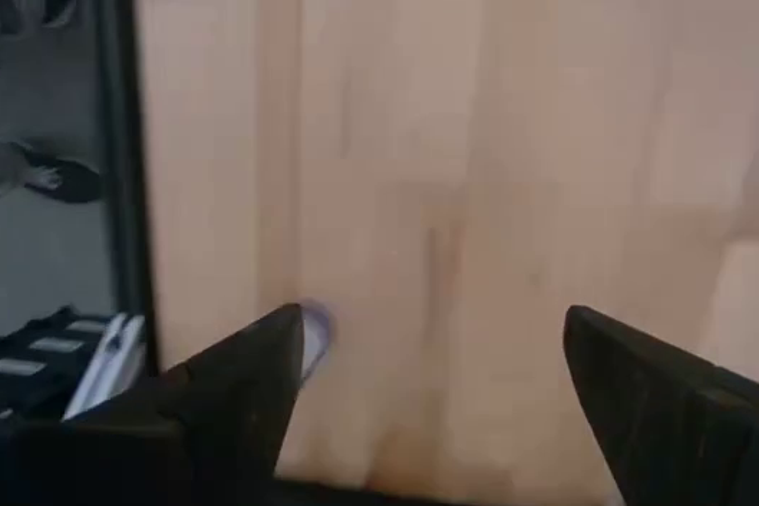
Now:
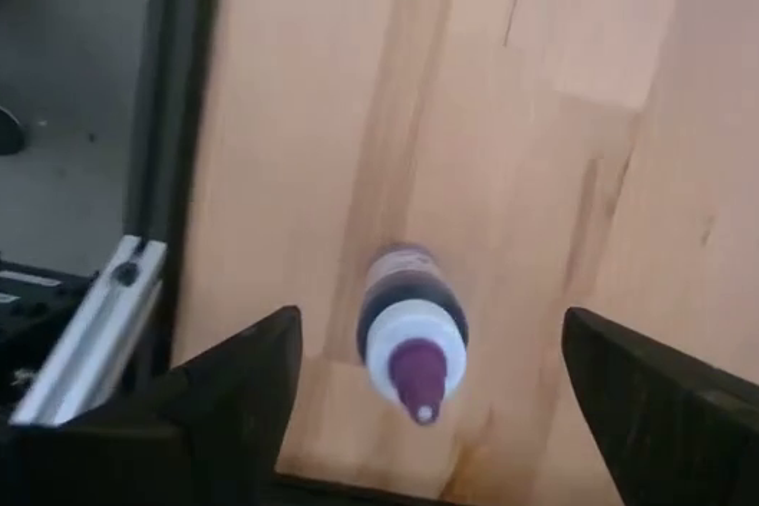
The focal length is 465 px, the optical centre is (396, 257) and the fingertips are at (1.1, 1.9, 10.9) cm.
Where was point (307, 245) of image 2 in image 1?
[233, 306]
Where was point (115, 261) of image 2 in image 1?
[108, 335]
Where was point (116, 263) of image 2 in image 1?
[109, 337]
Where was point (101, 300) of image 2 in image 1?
[99, 365]
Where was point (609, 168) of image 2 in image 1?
[444, 233]
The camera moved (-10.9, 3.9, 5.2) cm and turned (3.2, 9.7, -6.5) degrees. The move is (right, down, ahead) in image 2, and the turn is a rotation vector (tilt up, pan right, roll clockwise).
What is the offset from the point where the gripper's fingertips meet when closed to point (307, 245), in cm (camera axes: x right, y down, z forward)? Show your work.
Same point in image 1: (233, 306)
Lens distortion: small
Corrected for the turn = (233, 306) rotated by (-3.2, -9.7, 6.5) degrees = (130, 312)
Shift in x = 130 − 307 = -177 px
Pixels from centre = 130 − 396 = -266 px
Depth = (focal length × move right − pixels from centre × move ahead) / shift = (465 × (-10.9) − (-266) × 5.2) / (-177) = (-5068.5 − (-1383.2)) / (-177) = -3685.3 / (-177) = 20.8 cm
Right of the camera = (x − centre x) × depth / focal length = (307 − 396) × 20.8 / 465 = -4.0 cm
Down from the camera = (y − centre y) × depth / focal length = (245 − 257) × 20.8 / 465 = -0.5 cm
From the fingertips = (right, down, depth) − fingertips = (-4.0, -0.5, 20.8) − (1.1, 1.9, 10.9) = (-5.1, -2.4, 9.9) cm
Between the fingers? no
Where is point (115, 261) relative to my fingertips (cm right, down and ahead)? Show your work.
Same point in image 1: (108, 335)
Lens distortion: small
Corrected for the turn = (108, 335) rotated by (-3.2, -9.7, 6.5) degrees = (-29, 332)
Shift in x = -29 − 115 = -144 px
Pixels from centre = -29 − 396 = -425 px
Depth = (focal length × move right − pixels from centre × move ahead) / shift = (465 × (-10.9) − (-425) × 5.2) / (-144) = (-5068.5 − (-2210)) / (-144) = -2858.5 / (-144) = 19.9 cm
Right of the camera ≈ -12.2 cm
Down from the camera ≈ 0.2 cm
From the fingertips = (right, down, depth) − fingertips = (-12.2, 0.2, 19.9) − (1.1, 1.9, 10.9) = (-13.3, -1.7, 9.0) cm
Between the fingers? no
